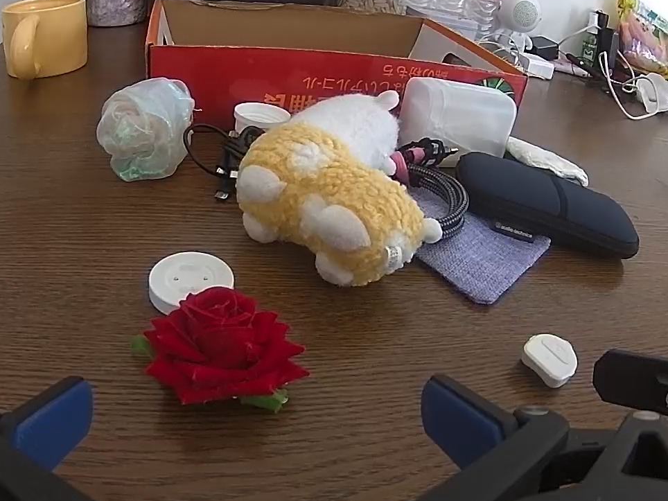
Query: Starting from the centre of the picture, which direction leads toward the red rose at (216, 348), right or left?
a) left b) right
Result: a
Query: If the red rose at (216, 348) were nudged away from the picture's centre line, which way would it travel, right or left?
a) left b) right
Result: a
